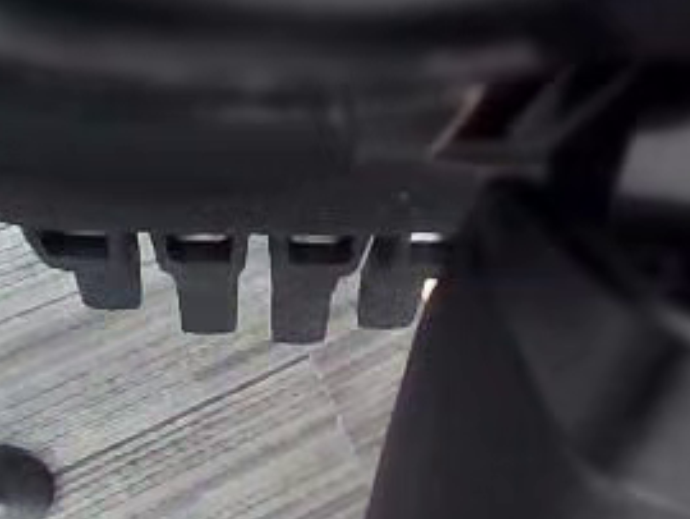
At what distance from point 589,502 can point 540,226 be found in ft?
0.061

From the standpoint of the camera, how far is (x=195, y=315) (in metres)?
0.161

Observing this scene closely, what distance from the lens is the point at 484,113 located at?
0.056 meters

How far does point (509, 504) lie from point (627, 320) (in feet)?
0.044

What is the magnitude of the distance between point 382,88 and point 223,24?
0.011 meters

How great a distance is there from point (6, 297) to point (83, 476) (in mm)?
145

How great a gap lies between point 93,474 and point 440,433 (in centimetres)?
54.6

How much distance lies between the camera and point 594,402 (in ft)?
0.144

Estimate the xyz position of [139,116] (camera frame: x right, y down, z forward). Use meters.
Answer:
(-0.014, -0.010, 0.054)

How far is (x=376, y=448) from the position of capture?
0.637 metres

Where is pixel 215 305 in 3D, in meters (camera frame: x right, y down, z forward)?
(-0.027, 0.009, 0.157)

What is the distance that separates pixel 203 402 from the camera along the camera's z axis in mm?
587

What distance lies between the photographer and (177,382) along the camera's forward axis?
58.3 centimetres

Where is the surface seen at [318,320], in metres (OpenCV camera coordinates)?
(-0.006, 0.012, 0.151)

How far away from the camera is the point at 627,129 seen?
52mm

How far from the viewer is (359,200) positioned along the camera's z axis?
0.073 metres

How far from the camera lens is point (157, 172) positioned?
0.064 meters
